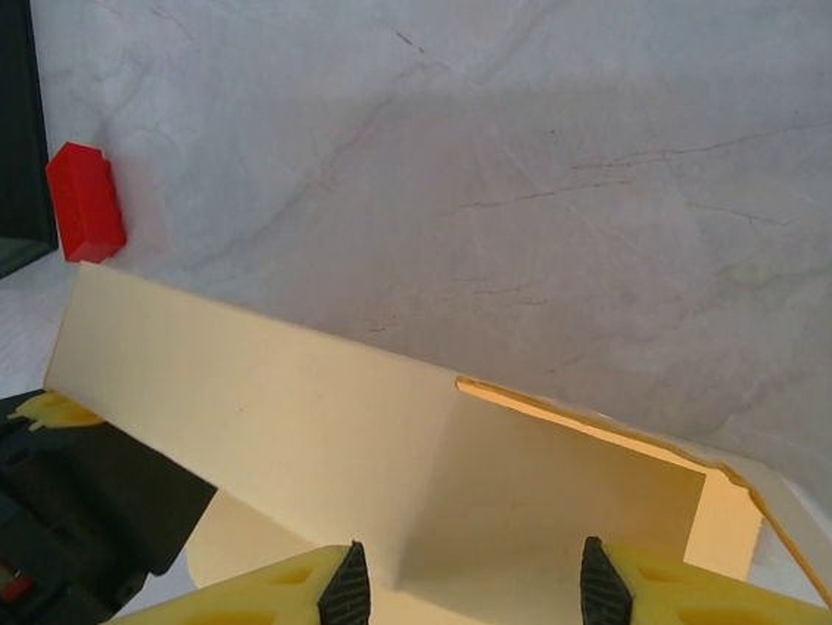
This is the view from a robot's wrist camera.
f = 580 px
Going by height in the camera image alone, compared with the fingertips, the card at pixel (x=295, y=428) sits higher.
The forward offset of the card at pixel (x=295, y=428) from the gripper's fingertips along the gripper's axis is 4 cm.
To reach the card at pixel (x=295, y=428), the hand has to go left.
